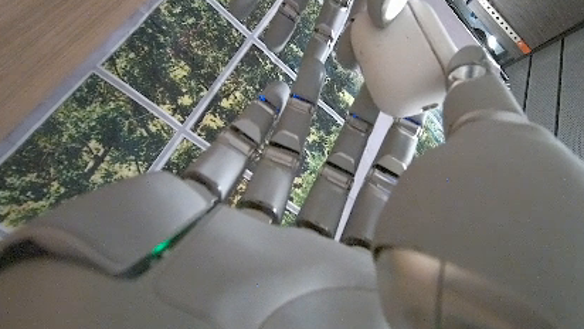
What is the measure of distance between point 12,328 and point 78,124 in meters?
0.45

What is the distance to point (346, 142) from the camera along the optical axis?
136 millimetres

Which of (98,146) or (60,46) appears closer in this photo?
(60,46)

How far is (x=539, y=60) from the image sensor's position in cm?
178.8

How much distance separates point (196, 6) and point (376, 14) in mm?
474

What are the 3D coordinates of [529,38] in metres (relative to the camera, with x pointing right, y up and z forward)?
(1.535, 0.749, 1.812)

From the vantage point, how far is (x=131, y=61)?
0.47 m

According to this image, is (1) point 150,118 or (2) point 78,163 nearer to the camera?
(2) point 78,163

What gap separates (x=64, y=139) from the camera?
1.403ft

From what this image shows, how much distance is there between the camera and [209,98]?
0.51 metres

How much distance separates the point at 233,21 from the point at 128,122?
23.1cm

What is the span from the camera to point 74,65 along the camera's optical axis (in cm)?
43.3

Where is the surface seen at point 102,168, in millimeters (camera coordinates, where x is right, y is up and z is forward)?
(-235, -3, 438)

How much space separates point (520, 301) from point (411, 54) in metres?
0.10

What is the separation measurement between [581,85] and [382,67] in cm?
203.7

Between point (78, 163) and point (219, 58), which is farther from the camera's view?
point (219, 58)

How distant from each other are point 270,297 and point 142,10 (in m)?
0.53

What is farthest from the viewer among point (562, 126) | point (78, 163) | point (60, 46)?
point (562, 126)

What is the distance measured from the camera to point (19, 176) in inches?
15.94

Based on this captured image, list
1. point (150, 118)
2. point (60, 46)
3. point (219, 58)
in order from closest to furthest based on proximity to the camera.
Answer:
1. point (60, 46)
2. point (150, 118)
3. point (219, 58)

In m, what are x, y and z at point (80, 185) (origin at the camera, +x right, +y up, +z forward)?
(-0.253, -0.022, 0.425)

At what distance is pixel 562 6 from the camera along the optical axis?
1.60 meters

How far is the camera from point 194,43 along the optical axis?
51.4 cm
